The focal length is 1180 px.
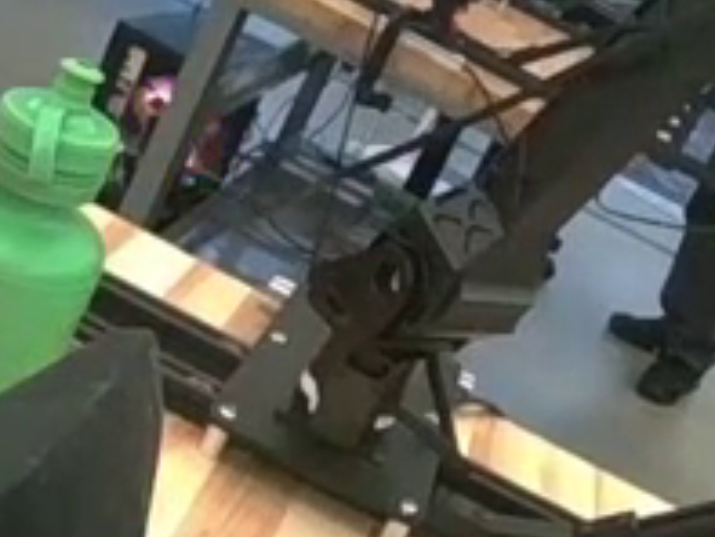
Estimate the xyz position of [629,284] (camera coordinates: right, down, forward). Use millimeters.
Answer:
(943, 52, 4057)

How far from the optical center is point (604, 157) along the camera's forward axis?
0.546 m

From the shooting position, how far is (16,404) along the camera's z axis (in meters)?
0.088

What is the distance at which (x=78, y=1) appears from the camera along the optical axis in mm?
4189

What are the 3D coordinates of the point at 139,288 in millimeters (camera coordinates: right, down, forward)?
(-130, 11, 714)

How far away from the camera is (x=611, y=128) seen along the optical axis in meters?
0.535

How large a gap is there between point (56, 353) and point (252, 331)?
0.293 m

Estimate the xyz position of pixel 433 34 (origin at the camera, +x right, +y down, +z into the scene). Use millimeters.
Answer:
(124, -382, 1891)

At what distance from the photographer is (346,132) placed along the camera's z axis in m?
3.151

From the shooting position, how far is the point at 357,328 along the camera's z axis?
615mm

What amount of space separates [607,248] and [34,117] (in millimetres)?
3990

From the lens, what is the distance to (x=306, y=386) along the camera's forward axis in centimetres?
65.9

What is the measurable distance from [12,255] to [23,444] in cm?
37.5

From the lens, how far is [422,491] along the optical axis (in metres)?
0.643

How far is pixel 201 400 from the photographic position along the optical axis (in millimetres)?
650
